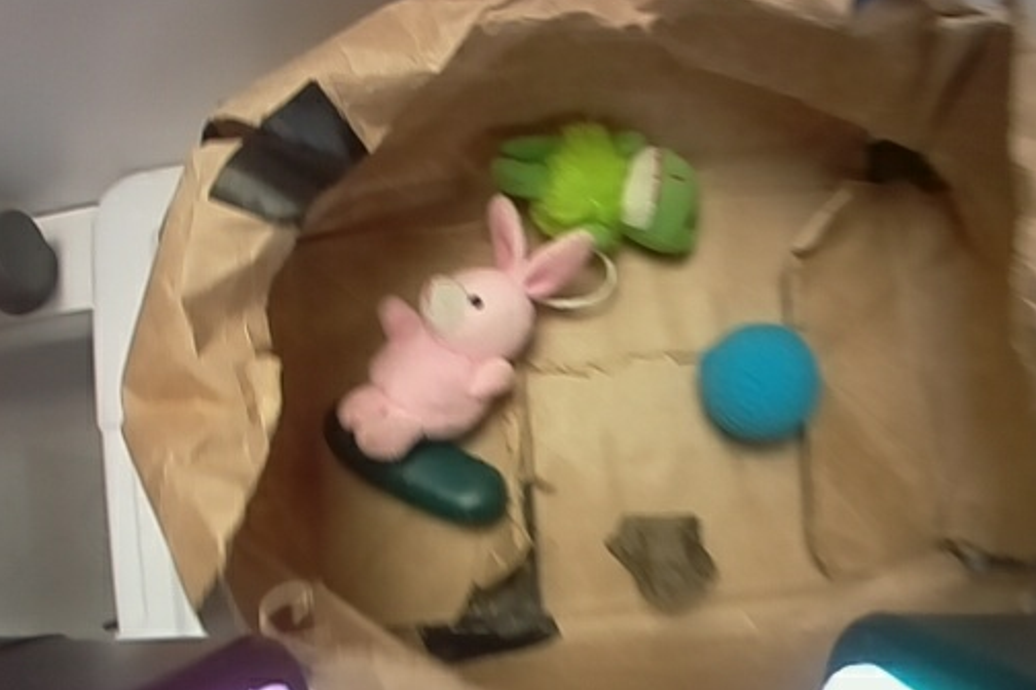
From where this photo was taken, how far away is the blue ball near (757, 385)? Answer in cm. around 22.1 cm
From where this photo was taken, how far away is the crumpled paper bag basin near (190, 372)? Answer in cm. around 16.4 cm
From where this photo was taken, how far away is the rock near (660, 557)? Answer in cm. around 23.0 cm
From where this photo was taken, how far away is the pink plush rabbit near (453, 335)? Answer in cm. around 22.6 cm
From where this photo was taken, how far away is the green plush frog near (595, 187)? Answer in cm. around 23.9 cm
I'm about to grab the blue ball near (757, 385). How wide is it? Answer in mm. around 40 mm
